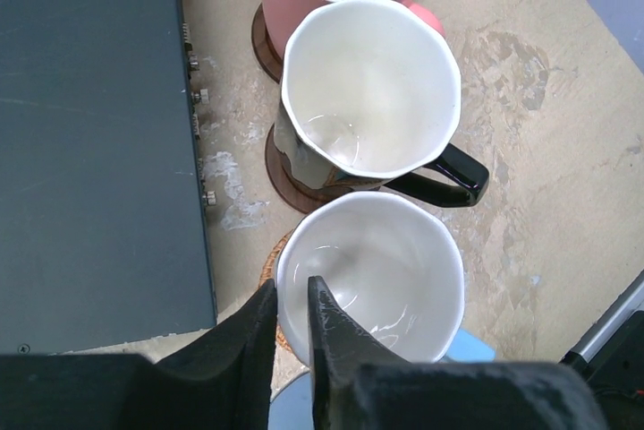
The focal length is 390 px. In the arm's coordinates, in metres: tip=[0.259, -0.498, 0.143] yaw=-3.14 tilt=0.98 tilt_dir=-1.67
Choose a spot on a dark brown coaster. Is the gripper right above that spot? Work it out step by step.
Dark brown coaster: at (305, 202)
Spot straight below the gripper: (291, 282)
Offset right in the image ≈ 0.020 m
Offset up in the image ≈ 0.053 m
Image right, in the arm's axes = (cos(yaw), sin(yaw)) = (cos(-3.14), sin(-3.14)) = (-1.000, -0.002)
Image up, in the arm's axes = (-sin(yaw), cos(yaw)) = (0.002, -1.000)
Move = offset right * image right + offset up * image up = 0.020 * (-1.000, -0.002) + 0.053 * (0.002, -1.000) = (-0.020, -0.053) m
Target = tip + move = (0.259, -0.498) + (-0.020, -0.053) = (0.239, -0.551) m
Distance to move = sqrt((-0.020)^2 + (-0.053)^2) = 0.057 m
Lined up (within 0.02 m)? 0.057 >= 0.02, so no
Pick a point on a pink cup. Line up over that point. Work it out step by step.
Pink cup: at (284, 20)
Spot straight below the gripper: (291, 282)
Offset right in the image ≈ 0.000 m
Offset up in the image ≈ 0.162 m
Image right, in the arm's axes = (cos(yaw), sin(yaw)) = (cos(-3.14), sin(-3.14)) = (-1.000, -0.002)
Image up, in the arm's axes = (-sin(yaw), cos(yaw)) = (0.002, -1.000)
Move = offset right * image right + offset up * image up = 0.000 * (-1.000, -0.002) + 0.162 * (0.002, -1.000) = (0.000, -0.162) m
Target = tip + move = (0.259, -0.498) + (0.000, -0.162) = (0.259, -0.660) m
Distance to move = sqrt(0.000^2 + (-0.162)^2) = 0.162 m
Already lined up (within 0.02 m)? 0.162 >= 0.02, so no
